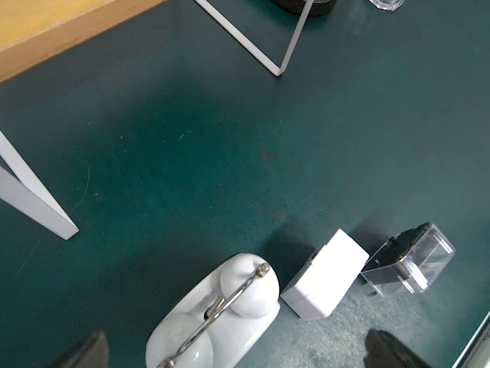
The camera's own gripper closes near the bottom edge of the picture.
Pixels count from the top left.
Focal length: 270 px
[request] Does the white square clock at [325, 281] lie closer than 10 in to the tips of the claw? True or false?
[reply] True
[request] How far sideways must you move the gripper to be aligned with the white twin-bell clock at [214, 326]?
[reply] It's 0.6 in to the left.
[request] fingertips to the white twin-bell clock at [214, 326], forward component along the gripper's axis only?
[reply] It's 1.4 in.
